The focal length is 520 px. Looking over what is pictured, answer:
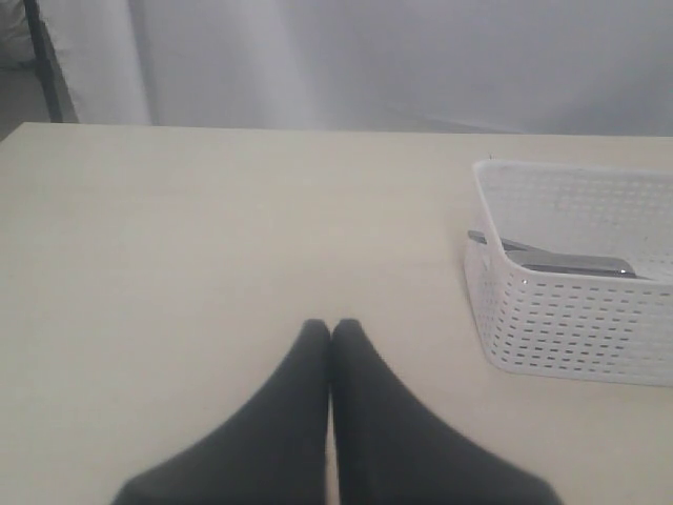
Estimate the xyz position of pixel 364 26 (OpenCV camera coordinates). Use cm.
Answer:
(4.3, -29.4, 75.7)

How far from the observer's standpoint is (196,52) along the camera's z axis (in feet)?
2.511

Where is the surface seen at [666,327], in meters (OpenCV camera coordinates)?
(0.210, 0.062, 0.332)

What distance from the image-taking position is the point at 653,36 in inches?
30.53

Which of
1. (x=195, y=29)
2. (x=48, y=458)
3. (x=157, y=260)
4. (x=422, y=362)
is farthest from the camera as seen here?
(x=195, y=29)

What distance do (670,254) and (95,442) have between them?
48.0cm

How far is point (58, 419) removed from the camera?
1.056 feet

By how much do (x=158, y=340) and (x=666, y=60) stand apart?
2.732 ft

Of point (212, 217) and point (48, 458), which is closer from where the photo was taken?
point (48, 458)

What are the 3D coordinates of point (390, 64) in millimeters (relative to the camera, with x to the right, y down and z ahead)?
(85, -250, 789)

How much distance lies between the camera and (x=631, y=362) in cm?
35.4

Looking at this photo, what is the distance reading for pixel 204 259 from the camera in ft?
1.525

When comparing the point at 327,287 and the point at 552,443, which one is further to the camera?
the point at 327,287

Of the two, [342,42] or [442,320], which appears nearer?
[442,320]

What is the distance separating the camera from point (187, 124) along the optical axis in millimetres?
828

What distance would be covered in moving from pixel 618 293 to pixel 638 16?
622mm

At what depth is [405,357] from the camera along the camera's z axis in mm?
374

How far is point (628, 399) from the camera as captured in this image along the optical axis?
349 millimetres

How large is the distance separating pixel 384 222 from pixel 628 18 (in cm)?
53.4

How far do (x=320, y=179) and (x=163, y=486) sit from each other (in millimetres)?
558

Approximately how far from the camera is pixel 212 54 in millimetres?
769

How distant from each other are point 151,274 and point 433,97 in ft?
1.802

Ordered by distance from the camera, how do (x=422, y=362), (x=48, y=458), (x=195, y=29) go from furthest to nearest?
(x=195, y=29) > (x=422, y=362) > (x=48, y=458)
